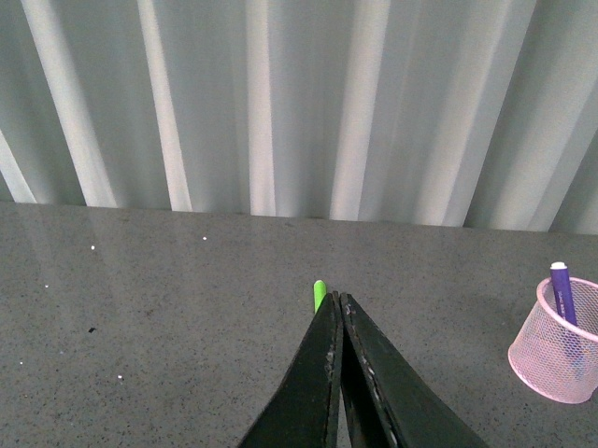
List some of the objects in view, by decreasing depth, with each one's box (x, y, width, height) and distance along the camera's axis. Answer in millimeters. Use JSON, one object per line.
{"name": "purple marker", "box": [550, 262, 27, 64], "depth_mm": 377}
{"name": "pink mesh cup", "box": [508, 277, 90, 127], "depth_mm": 356}

